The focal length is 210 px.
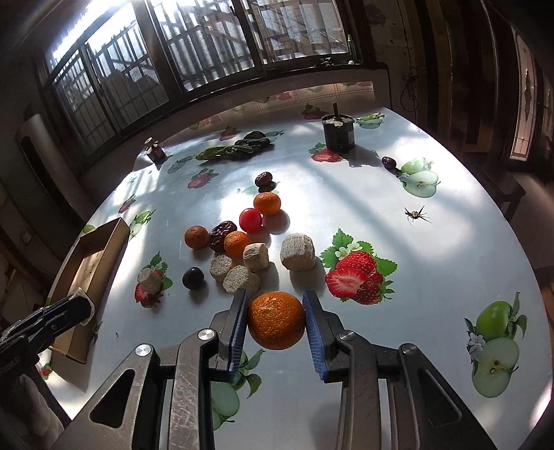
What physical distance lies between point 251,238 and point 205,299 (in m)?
0.093

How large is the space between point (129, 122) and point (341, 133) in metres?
1.805

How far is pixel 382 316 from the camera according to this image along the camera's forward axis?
0.515 ft

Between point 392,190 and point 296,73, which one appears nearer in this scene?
point 392,190

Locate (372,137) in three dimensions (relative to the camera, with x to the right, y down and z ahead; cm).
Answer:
(20.2, -20.8, 36.7)

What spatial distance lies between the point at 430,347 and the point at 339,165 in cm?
29.2

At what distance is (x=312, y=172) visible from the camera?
32.7 cm

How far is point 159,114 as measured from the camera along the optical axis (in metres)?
1.202

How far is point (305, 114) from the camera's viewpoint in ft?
1.744

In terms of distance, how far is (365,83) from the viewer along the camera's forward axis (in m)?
0.443

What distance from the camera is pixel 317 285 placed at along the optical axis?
0.197 metres

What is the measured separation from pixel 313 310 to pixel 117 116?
1.989m

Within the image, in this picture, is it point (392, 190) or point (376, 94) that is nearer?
point (392, 190)

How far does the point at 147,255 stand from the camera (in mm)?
302

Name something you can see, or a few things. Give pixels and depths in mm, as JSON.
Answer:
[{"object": "dark plum", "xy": [193, 278], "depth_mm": 223}, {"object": "red cherry tomato", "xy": [250, 220], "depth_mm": 253}, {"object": "dimpled orange mandarin", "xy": [276, 320], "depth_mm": 100}]

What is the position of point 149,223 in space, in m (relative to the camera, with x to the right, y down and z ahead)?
(-0.245, -0.031, 0.367)

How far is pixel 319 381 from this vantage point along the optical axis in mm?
137

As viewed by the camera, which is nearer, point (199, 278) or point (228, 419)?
point (228, 419)
